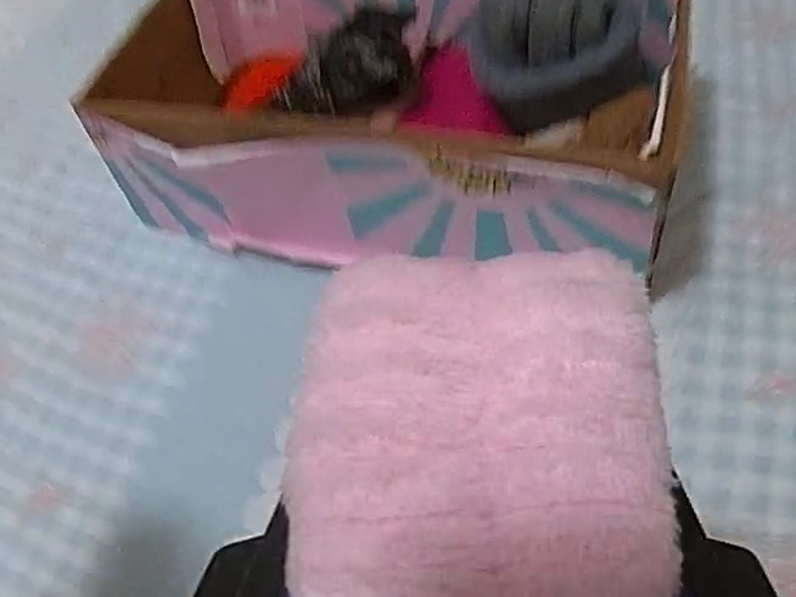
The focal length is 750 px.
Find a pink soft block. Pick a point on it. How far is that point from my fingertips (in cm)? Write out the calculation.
Where the fingertips would meet: pixel (483, 499), depth ≈ 12.9 cm
Pink soft block: pixel (480, 474), depth ≈ 9.1 cm
Ahead = object depth − fingertip depth = 9.1 − 12.9 = -3.8 cm
Right of the fingertips ≈ -0.1 cm
Down from the fingertips ≈ -1.4 cm
Total distance = √(ahead² + right² + down²) = √((-3.8)² + (-0.1)² + (-1.4)²) = 4.1 cm
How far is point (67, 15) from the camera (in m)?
0.610
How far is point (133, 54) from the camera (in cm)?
39.9
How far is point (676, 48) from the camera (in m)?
0.344
